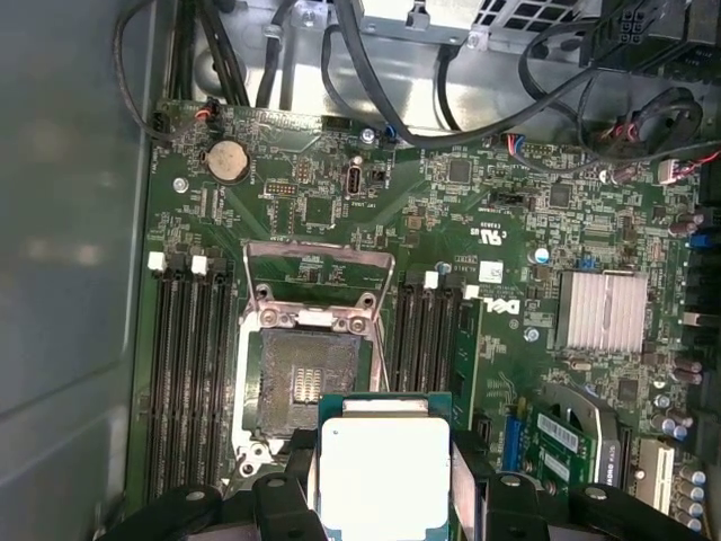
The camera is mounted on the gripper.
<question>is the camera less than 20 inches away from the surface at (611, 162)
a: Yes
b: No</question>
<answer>a</answer>
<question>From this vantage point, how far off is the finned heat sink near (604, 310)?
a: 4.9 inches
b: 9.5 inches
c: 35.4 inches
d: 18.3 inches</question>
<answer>b</answer>
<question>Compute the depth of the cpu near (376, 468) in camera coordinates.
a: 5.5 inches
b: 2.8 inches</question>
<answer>a</answer>
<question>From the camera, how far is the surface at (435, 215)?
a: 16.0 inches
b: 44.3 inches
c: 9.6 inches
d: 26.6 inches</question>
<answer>c</answer>
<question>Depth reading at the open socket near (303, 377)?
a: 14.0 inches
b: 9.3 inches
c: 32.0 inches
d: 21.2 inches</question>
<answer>b</answer>
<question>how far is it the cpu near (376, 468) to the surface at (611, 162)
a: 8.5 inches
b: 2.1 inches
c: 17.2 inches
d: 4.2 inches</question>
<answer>a</answer>
